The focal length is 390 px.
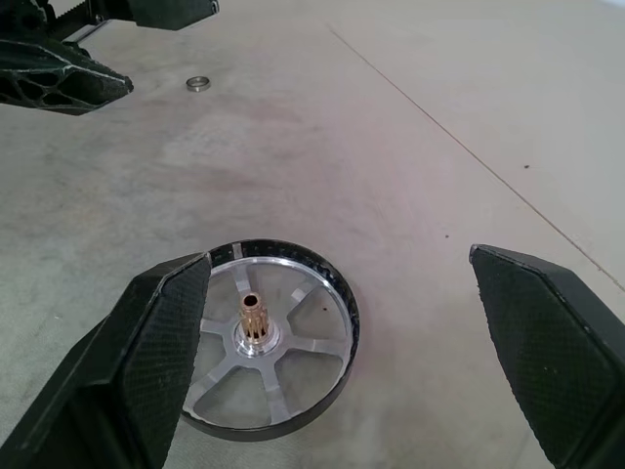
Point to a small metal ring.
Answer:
(200, 84)

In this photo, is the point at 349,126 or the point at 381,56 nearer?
the point at 349,126

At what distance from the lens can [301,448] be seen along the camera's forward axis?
0.139m

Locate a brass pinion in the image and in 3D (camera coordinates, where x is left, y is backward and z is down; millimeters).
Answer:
(252, 314), at (22, -155, 32)

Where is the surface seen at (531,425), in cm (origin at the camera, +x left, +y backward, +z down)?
(-4.3, -7.4, 3.7)

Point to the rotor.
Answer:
[269,337]

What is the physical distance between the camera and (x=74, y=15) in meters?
0.192

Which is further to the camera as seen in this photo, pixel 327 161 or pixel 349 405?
pixel 327 161

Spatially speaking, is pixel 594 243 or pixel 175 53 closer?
pixel 594 243

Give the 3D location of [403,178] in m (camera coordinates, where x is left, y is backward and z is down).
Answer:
(-0.060, -0.241, -0.035)

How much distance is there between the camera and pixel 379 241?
0.679 ft

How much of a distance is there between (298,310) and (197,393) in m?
0.055

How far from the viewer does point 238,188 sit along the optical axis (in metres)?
0.239

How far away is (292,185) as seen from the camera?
0.786ft

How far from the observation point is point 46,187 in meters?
0.242

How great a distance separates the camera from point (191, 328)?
8.6 cm

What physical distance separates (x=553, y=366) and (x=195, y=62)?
14.84 inches

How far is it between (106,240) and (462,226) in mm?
197

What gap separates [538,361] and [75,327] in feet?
0.600

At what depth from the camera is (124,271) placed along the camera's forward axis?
19.7 centimetres
